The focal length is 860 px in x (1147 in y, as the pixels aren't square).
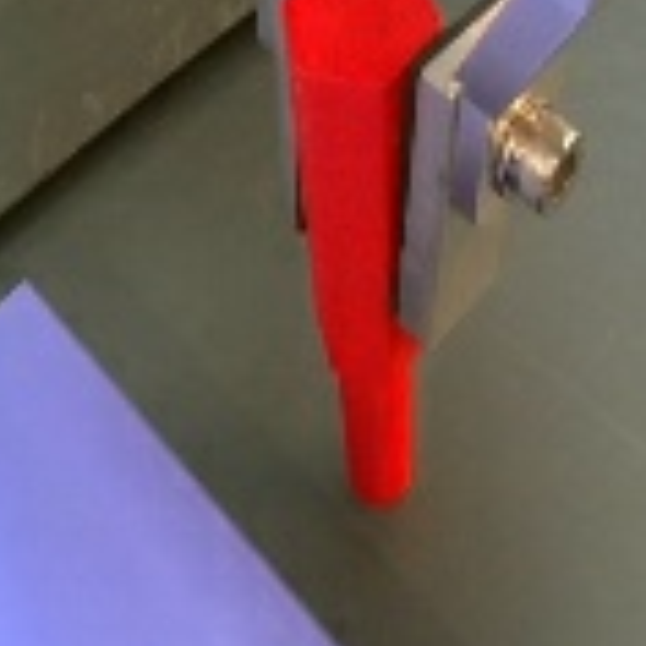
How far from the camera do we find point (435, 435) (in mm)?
203

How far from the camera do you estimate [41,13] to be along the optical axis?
0.819 ft

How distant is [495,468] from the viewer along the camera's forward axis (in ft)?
0.648

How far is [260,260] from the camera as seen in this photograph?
0.237m

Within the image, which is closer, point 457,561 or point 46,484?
point 46,484

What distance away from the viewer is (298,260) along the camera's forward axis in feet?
0.777

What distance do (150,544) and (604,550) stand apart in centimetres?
10.4

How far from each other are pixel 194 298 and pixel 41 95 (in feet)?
0.216

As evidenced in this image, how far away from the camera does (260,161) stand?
0.258 m

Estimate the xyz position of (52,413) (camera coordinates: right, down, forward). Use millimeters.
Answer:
(-46, 12, 145)

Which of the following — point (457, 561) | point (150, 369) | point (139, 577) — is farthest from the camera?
point (150, 369)

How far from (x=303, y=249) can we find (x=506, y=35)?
0.134 meters

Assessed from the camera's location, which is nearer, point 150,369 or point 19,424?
point 19,424

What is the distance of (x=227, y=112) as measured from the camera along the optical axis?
27.0 cm

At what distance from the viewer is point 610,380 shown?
0.208m

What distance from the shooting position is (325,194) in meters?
0.133

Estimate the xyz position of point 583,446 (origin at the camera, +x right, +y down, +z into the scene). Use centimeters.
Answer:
(6.1, 2.2, 19.9)

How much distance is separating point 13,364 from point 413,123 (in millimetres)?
77

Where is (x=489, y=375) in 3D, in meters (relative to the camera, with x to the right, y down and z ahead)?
(0.041, 0.010, 0.211)

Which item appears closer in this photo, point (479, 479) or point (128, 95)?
point (479, 479)

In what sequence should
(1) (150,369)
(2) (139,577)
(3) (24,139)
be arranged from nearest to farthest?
(2) (139,577) → (1) (150,369) → (3) (24,139)
